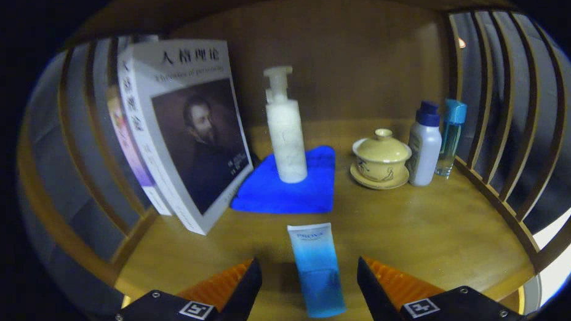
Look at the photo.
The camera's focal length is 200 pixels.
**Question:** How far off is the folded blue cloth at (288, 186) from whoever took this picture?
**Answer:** 26.9 cm

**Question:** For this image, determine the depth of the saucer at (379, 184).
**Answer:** 24.8 cm

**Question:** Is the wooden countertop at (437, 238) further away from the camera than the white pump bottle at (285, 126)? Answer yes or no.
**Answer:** no

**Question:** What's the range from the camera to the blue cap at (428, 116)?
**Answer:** 20.0 cm

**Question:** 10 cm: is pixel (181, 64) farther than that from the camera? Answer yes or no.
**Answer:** yes

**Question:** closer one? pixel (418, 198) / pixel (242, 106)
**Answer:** pixel (418, 198)

